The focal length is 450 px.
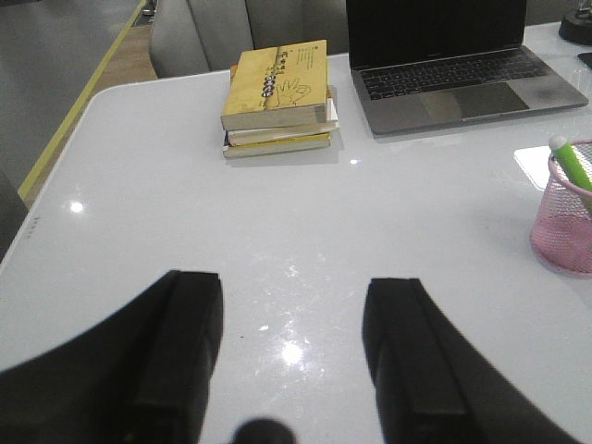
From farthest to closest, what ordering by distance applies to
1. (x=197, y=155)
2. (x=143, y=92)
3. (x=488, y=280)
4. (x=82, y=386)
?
(x=143, y=92) > (x=197, y=155) > (x=488, y=280) > (x=82, y=386)

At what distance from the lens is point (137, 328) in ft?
0.279

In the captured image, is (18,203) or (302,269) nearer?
(302,269)

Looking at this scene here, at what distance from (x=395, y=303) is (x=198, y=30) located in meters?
1.077

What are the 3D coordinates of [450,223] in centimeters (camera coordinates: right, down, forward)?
(16.9, 2.5, 50.2)

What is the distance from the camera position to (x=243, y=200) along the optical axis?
575mm

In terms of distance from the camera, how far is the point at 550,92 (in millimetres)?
663

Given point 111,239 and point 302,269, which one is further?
point 111,239

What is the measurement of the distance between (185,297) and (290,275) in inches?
14.78

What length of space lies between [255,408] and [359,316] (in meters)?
0.122

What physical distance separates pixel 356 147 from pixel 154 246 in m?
0.299

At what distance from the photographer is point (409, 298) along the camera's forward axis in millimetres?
103

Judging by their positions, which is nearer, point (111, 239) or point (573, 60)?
point (111, 239)

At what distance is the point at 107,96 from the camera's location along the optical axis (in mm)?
845

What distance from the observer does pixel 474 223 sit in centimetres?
49.8

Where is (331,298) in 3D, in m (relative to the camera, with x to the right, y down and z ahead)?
(0.034, 0.095, 0.445)

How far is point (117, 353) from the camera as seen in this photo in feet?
0.250

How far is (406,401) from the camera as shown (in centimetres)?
7.5

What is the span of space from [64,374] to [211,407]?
0.341 m

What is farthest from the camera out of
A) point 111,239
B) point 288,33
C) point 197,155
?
point 288,33

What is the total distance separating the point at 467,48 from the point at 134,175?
0.590 metres

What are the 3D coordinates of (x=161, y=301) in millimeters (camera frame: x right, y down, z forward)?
(-29, 21, 98)

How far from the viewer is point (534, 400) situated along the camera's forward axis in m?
0.353
